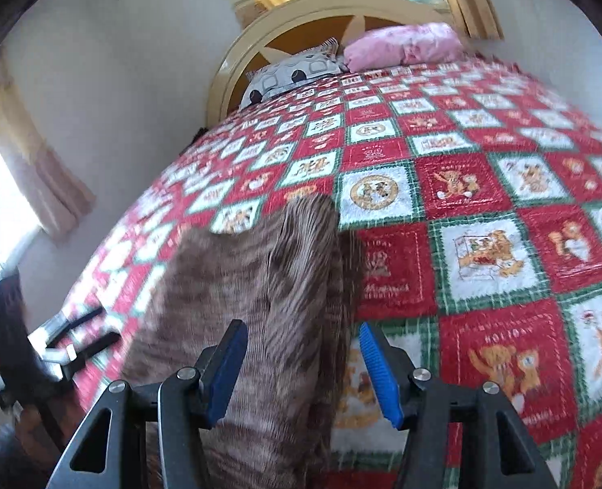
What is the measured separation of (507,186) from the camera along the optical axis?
18.2 centimetres

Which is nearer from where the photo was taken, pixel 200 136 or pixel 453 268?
pixel 453 268

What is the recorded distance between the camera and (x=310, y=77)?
1.03 metres

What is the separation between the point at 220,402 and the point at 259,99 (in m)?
1.42

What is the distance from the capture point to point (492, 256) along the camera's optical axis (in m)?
0.14

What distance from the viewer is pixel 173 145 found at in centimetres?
190.5

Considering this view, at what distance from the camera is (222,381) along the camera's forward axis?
0.07 metres

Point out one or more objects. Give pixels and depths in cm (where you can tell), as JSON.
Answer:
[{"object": "garment", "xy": [255, 289], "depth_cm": 18.7}, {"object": "curtained window", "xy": [20, 172]}]

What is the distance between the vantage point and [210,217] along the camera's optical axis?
1.178 feet

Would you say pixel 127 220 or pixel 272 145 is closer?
pixel 272 145

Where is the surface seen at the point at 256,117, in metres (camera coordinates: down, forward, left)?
(-0.473, 0.832, 0.164)

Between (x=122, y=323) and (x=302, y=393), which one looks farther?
(x=122, y=323)

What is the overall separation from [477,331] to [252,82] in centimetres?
151.4

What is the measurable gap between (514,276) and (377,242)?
4.59 inches

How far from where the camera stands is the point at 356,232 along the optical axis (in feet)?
0.73

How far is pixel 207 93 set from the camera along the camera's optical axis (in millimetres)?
1514

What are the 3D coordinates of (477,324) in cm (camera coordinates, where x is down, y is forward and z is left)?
(4.7, 12.0, -10.9)

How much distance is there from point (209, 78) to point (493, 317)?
1.96 m
